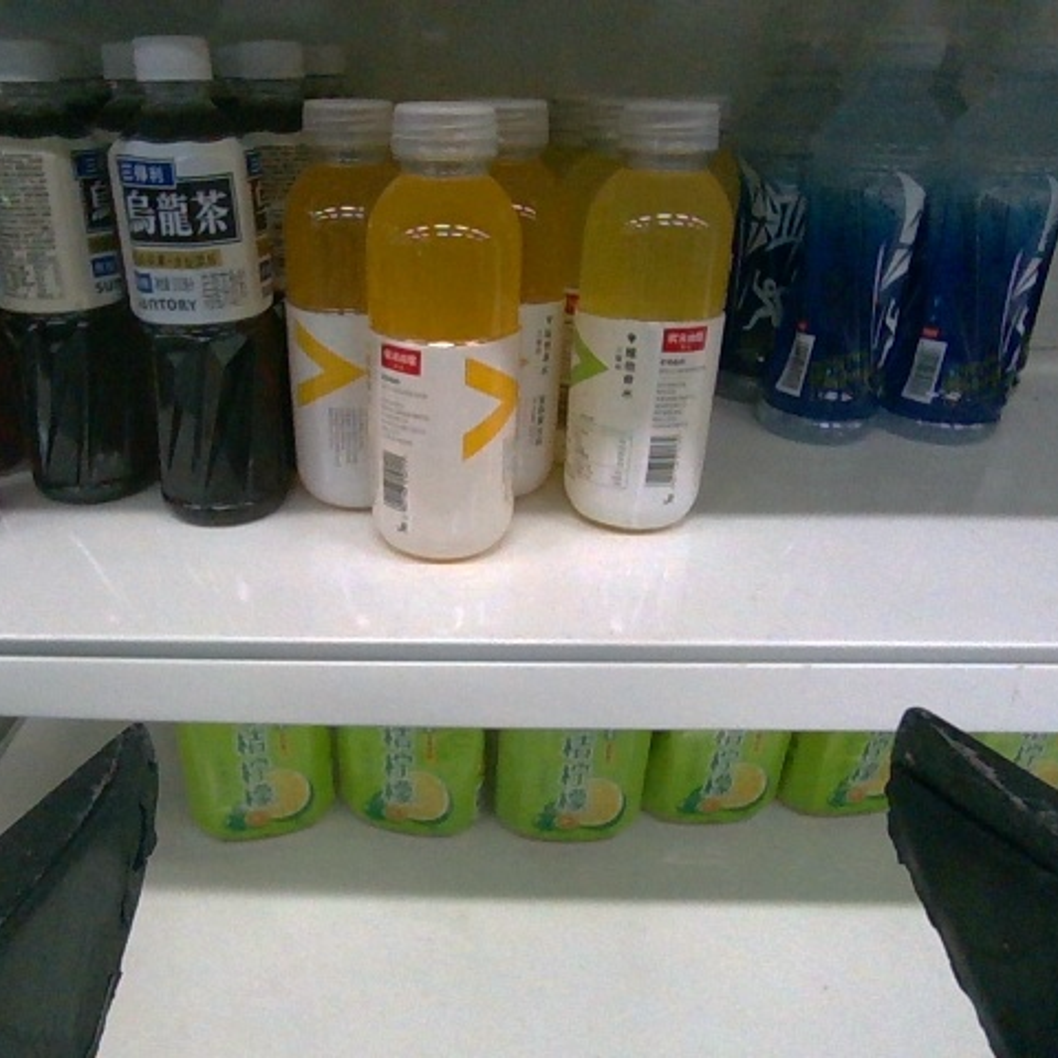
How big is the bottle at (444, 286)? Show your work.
Actual span ~ 17.9 cm
Endpoints: (444, 104), (444, 558)
Apparent span = 558 - 104 = 454 px
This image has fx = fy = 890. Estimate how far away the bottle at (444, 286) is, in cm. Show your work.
Depth = focal length * actual span / apparent span = 890 * 17.9 / 454 = 35.1 cm
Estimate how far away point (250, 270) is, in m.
0.377
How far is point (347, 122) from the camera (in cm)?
36.1
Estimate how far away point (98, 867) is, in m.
0.083
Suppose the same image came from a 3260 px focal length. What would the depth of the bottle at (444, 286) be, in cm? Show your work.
Depth = focal length * actual span / apparent span = 3260 * 17.9 / 454 = 128.5 cm
